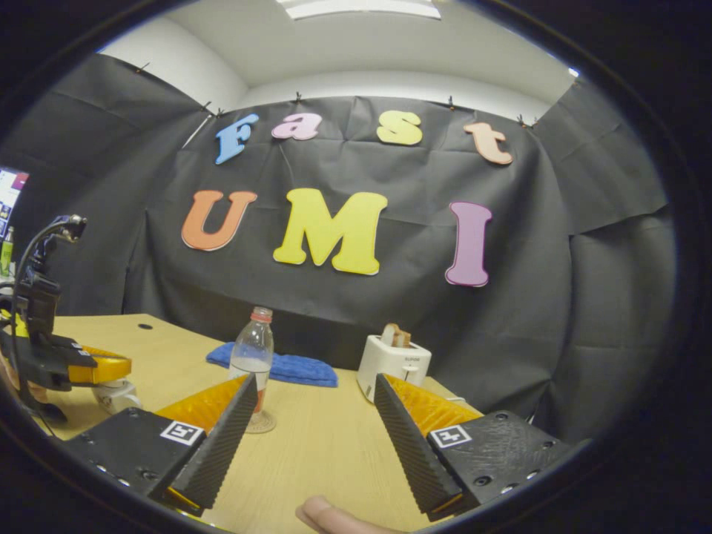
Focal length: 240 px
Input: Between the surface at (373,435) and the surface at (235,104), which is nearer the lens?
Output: surface at (373,435)
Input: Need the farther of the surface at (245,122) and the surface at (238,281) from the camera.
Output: surface at (245,122)
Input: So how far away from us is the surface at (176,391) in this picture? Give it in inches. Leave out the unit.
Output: 11
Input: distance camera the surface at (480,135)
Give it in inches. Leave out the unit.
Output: 30
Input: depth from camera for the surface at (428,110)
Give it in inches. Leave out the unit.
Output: 34
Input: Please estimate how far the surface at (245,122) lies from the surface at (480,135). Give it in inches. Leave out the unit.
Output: 48
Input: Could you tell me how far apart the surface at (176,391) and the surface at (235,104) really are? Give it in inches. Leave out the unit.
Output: 73
